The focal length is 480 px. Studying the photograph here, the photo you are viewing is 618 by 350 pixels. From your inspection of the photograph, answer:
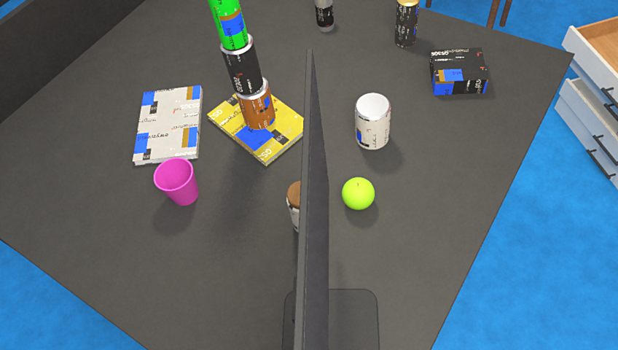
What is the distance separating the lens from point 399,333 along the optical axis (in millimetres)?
840

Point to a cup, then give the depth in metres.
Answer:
[175,178], 1.038 metres

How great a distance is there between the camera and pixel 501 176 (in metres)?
0.99

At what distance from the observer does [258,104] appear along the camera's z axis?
103.4 centimetres

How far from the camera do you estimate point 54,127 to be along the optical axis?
119.6cm

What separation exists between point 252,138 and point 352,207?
295 mm

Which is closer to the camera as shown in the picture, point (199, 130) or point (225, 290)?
point (225, 290)

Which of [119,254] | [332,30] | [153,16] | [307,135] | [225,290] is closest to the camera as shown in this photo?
[307,135]

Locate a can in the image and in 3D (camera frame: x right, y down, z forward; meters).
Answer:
[406, 22], at (0.235, -0.367, 1.159)

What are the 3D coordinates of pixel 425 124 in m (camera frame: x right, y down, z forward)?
(0.263, -0.115, 1.087)

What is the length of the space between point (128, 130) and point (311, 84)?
2.415 feet

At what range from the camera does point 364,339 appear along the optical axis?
2.726 ft

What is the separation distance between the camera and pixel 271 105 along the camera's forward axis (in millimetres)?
1073

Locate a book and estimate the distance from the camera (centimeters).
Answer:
(169, 125), 113.9 centimeters

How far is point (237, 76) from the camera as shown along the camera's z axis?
0.97 m

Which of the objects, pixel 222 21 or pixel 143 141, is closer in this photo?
pixel 222 21

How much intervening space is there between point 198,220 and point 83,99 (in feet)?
1.68

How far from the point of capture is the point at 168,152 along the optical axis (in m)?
1.09

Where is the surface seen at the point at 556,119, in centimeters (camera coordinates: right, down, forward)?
(103.6, -23.0, 200.8)

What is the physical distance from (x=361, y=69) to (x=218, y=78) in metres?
0.37
